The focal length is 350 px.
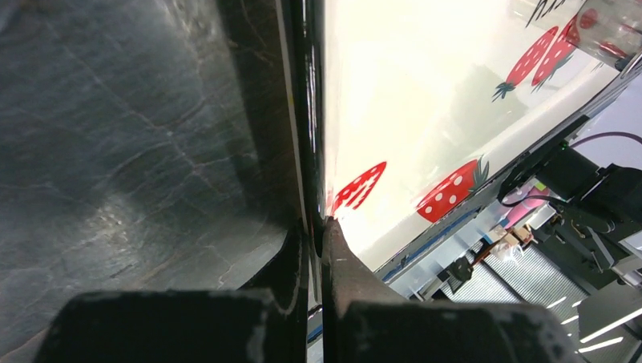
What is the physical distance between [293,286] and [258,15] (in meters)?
0.059

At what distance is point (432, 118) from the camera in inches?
6.19

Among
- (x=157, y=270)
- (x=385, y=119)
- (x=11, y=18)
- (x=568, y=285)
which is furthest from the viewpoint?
(x=568, y=285)

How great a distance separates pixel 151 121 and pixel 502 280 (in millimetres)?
3679

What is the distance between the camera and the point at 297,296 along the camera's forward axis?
0.245ft

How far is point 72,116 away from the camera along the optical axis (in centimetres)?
6.0

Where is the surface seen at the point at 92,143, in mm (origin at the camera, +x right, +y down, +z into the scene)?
(-44, -7, 66)

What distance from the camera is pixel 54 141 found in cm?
6.1

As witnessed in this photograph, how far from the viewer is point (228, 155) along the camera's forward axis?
0.093 metres

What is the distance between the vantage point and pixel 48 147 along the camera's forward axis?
0.061m

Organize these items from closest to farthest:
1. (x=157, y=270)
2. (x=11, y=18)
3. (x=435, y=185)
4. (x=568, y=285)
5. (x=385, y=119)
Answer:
(x=11, y=18)
(x=157, y=270)
(x=385, y=119)
(x=435, y=185)
(x=568, y=285)

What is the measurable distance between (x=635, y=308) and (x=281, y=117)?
1200mm

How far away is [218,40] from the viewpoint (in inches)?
2.67

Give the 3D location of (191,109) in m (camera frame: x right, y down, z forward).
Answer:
(-0.028, -0.016, 0.075)

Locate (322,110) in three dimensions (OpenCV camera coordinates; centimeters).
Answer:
(0.0, -1.9, 9.2)

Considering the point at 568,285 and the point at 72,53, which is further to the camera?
the point at 568,285

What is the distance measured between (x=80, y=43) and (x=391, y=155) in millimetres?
125

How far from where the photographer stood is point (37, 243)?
0.242 ft

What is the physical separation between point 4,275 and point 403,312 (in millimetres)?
87

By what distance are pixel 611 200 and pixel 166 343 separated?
554mm

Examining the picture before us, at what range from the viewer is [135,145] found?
0.073m

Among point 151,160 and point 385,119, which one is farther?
point 385,119

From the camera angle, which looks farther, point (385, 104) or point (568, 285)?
point (568, 285)
